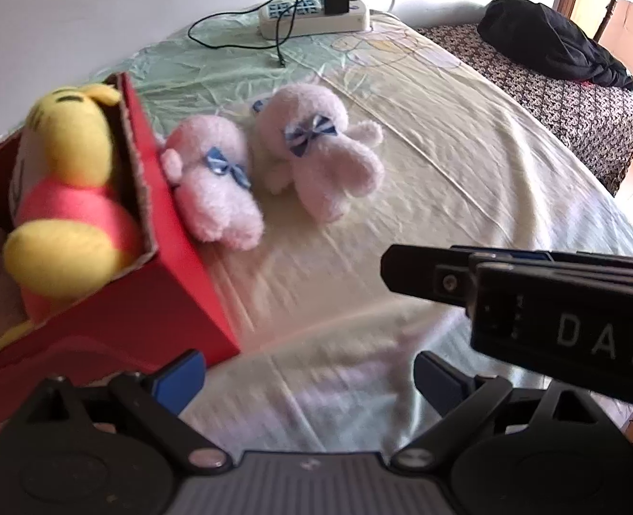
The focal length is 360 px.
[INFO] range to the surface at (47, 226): 10.2 centimetres
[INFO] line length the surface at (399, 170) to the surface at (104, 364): 27.5 centimetres
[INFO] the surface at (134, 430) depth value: 7.3 centimetres
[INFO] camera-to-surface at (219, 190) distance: 23.1 centimetres
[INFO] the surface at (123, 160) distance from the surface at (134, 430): 14.5 centimetres
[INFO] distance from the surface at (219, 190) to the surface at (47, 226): 13.8 centimetres
